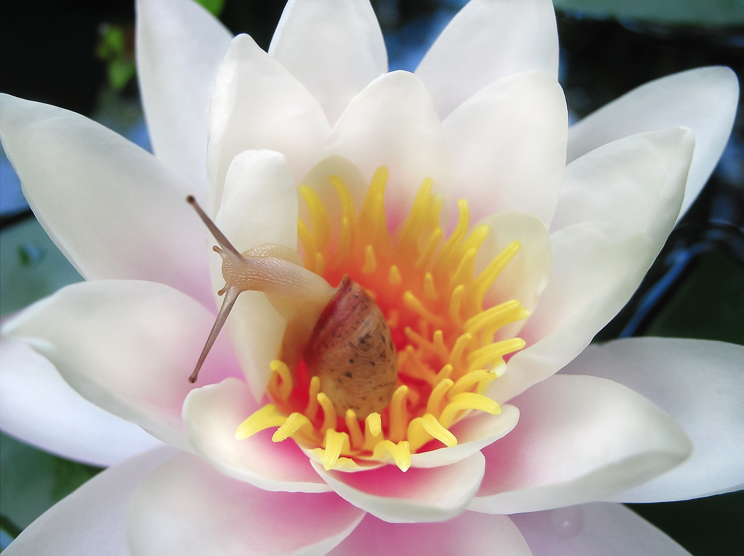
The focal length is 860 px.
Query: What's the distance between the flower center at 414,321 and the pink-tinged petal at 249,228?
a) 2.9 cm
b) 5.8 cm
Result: a)
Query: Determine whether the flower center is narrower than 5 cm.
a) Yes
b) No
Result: a)
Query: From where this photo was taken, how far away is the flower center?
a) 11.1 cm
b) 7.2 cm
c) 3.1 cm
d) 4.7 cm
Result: a)
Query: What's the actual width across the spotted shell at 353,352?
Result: 1.0 cm
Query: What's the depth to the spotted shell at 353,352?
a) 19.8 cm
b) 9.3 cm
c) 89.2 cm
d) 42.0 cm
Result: b)
